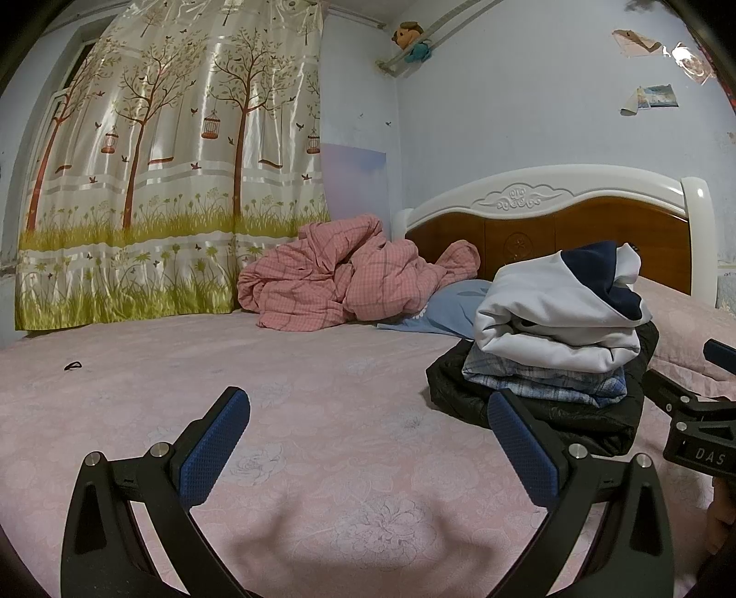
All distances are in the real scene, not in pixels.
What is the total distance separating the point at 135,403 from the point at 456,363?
470 mm

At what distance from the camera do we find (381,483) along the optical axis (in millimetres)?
217

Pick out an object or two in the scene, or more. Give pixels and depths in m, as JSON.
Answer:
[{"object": "tree-print curtain", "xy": [175, 184], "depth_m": 0.848}, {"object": "crumpled pink checked quilt", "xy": [350, 281], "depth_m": 0.859}, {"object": "light blue cloth", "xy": [442, 308], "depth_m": 0.736}]

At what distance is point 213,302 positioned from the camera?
3.263 ft

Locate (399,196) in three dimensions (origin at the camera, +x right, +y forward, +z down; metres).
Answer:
(0.182, 1.491, -0.615)

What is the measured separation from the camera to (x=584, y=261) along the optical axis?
25.6cm

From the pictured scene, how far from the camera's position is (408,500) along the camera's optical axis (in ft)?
0.63

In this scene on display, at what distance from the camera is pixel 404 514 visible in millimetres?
175

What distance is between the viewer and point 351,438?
0.29 meters

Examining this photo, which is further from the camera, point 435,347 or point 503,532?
point 435,347

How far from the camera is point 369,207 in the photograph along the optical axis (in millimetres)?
1402

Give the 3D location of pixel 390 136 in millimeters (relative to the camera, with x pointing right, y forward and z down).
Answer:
(136, 1427, -986)

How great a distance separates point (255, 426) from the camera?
305mm

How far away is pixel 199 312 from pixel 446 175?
124.9 cm

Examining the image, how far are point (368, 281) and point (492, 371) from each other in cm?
53.9

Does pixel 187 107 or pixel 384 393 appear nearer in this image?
pixel 384 393

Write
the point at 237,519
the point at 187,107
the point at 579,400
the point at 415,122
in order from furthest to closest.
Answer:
the point at 415,122 > the point at 187,107 > the point at 579,400 > the point at 237,519

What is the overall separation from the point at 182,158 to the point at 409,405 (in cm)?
117.3
